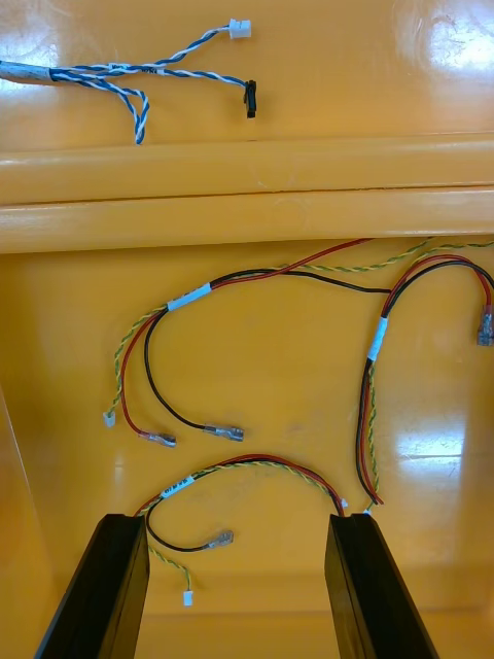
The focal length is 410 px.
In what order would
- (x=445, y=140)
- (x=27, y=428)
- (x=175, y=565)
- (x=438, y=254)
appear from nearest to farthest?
(x=445, y=140)
(x=438, y=254)
(x=27, y=428)
(x=175, y=565)

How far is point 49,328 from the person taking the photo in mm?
209

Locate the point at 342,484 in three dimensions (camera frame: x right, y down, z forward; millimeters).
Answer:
(63, 94, 245)

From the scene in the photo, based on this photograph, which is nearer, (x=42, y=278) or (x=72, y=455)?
(x=42, y=278)

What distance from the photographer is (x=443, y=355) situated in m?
0.21

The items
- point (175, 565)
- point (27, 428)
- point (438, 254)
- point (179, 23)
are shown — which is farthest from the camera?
point (175, 565)

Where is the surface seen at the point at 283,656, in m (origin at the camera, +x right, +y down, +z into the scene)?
(0.030, 0.216, 0.264)

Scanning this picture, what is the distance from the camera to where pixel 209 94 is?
0.17 metres

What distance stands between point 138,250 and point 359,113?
0.12 m

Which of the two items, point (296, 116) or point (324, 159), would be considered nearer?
point (324, 159)

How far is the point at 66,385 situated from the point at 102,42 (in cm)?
16.3

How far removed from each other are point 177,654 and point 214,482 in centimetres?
12.8

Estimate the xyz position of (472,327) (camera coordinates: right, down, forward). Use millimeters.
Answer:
(122, -1, 210)

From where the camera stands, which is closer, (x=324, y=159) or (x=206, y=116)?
(x=324, y=159)

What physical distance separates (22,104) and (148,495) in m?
0.21

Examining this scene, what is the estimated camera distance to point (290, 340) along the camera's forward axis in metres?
0.21

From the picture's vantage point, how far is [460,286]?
0.663 ft

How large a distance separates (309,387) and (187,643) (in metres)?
0.20

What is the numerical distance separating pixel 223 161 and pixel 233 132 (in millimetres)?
64

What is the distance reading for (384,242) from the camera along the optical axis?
0.19m

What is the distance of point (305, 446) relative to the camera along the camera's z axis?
0.23 m

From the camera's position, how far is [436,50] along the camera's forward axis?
16.7cm

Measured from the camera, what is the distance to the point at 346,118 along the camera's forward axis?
17.6 centimetres
